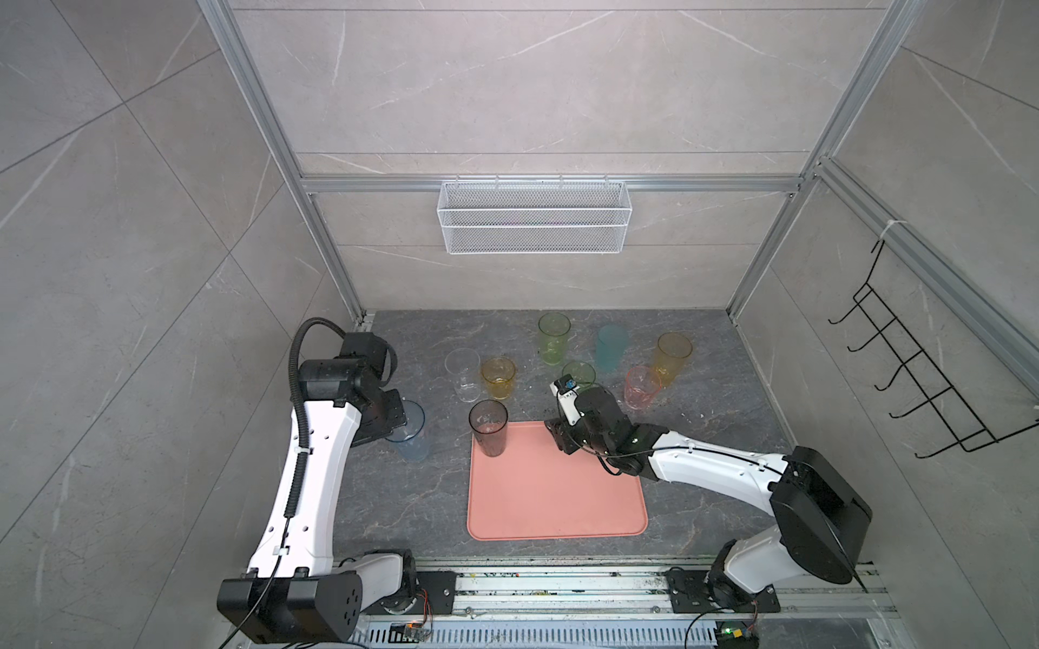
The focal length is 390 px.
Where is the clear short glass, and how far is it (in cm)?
(462, 364), 110.7 cm
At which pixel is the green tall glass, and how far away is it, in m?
(553, 332), 1.000 m
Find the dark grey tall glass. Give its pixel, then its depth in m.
(485, 415), 0.841 m
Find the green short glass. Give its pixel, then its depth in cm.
(583, 373), 100.8 cm
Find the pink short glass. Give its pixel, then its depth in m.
(641, 388), 1.033 m
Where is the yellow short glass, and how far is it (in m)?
(499, 377), 1.079 m
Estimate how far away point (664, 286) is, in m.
1.21
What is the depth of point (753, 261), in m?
1.14
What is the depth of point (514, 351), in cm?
113.7
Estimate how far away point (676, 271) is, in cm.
116.0
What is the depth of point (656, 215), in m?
1.03
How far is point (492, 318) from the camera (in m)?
1.23
